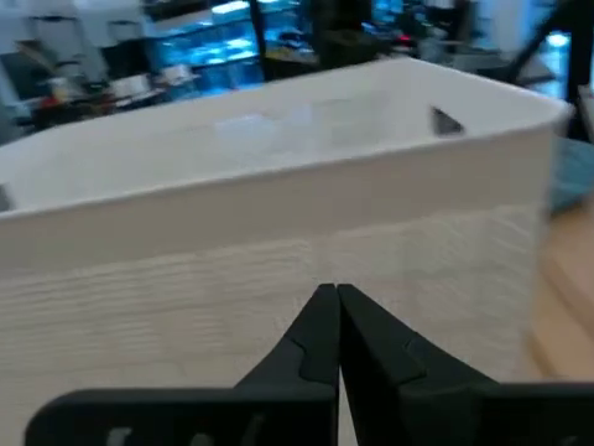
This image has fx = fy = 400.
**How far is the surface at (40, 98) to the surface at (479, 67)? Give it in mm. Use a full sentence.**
Measured point to point, the surface at (40, 98) and the surface at (479, 67) are 4130 mm apart.

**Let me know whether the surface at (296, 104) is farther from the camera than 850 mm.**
No.

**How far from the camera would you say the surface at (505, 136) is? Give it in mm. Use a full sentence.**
The distance between the lens and the surface at (505, 136) is 120 mm.

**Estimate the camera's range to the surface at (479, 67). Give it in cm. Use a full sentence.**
The range from the camera to the surface at (479, 67) is 107.4 cm.

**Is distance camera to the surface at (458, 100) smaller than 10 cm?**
No.

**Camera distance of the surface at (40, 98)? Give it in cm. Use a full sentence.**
The surface at (40, 98) has a depth from the camera of 383.7 cm.

